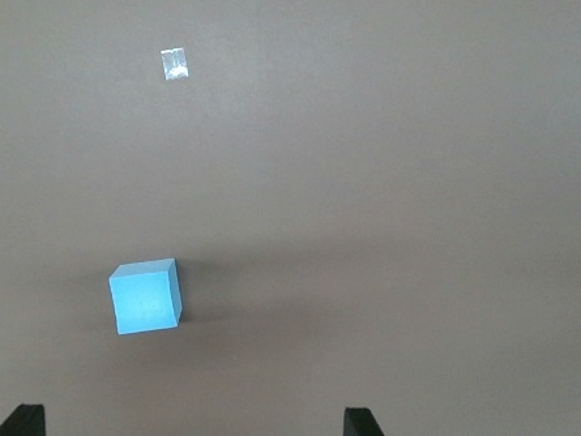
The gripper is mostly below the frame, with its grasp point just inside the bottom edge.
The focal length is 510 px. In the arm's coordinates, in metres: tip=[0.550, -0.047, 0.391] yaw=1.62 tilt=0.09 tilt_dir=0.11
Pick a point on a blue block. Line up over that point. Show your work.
Blue block: pixel (146, 295)
Where the gripper would land: (217, 217)
Gap right in the picture ~ -0.071 m
Gap up in the picture ~ -0.069 m
Picture right, in the arm's axes = (cos(yaw), sin(yaw)) = (cos(1.62), sin(1.62)) = (-0.049, 0.999)
Picture up, in the arm's axes = (-sin(yaw), cos(yaw)) = (-0.999, -0.049)
Move = gap right * picture right + gap up * picture up = -0.071 * (-0.049, 0.999) + (-0.069) * (-0.999, -0.049) = (0.072, -0.068) m
Target = tip + move = (0.550, -0.047) + (0.072, -0.068) = (0.622, -0.115) m
Length of the move = sqrt(0.072**2 + (-0.068)**2) = 0.099 m
Lined up already (within 0.02 m)? 0.099 >= 0.02, so no
